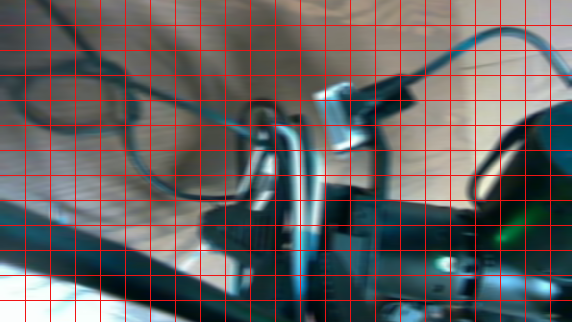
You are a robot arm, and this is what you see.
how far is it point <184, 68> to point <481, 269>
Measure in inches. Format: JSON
{"value_in": 9.4}
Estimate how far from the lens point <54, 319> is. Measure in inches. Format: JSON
{"value_in": 7.9}
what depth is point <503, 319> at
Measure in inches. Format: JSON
{"value_in": 6.5}
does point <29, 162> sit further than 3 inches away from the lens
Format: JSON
{"value": true}
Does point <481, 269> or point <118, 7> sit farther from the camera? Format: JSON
{"value": "point <118, 7>"}
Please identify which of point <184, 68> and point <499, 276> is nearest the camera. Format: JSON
{"value": "point <499, 276>"}
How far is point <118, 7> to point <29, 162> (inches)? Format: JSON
{"value_in": 4.6}
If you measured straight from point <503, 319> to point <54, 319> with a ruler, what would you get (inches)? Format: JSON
{"value_in": 10.0}
